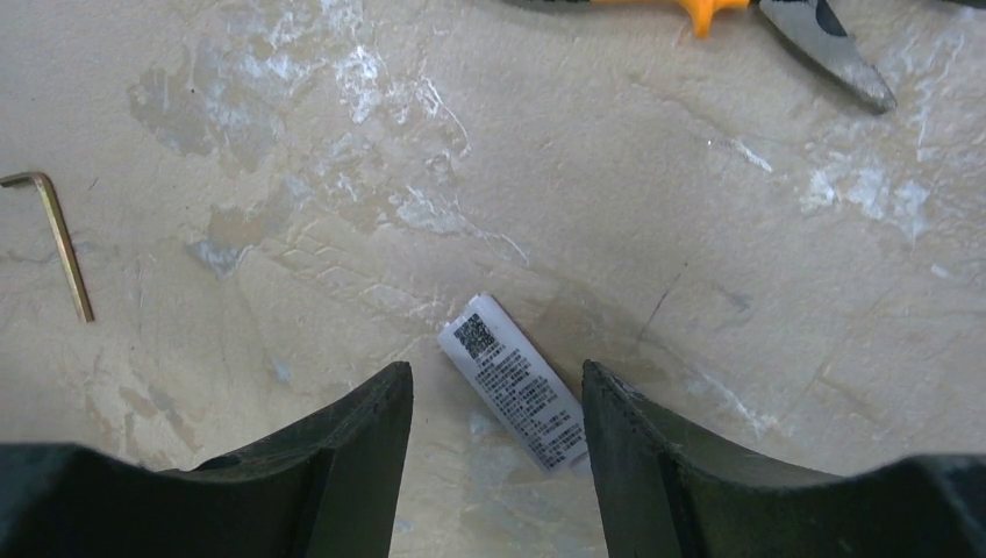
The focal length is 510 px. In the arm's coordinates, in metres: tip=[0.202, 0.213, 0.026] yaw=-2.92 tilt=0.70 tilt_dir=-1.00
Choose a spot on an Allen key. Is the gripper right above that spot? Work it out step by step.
Allen key: at (49, 202)
Where the gripper would land: (505, 364)
Error right in the image ≈ -0.180 m
Error up in the image ≈ 0.051 m
Image right, in the arm's axes = (cos(yaw), sin(yaw)) = (cos(-2.92), sin(-2.92)) = (-0.976, -0.220)
Image up, in the arm's axes = (-sin(yaw), cos(yaw)) = (0.220, -0.976)
Move = error right × image right + error up × image up = -0.180 × (-0.976, -0.220) + 0.051 × (0.220, -0.976) = (0.187, -0.010) m
Goal = tip + move = (0.202, 0.213) + (0.187, -0.010) = (0.389, 0.203) m
Length of the move = √(0.187² + (-0.010)²) = 0.187 m
Lined up (within 0.02 m)? 0.187 ≥ 0.02, so no
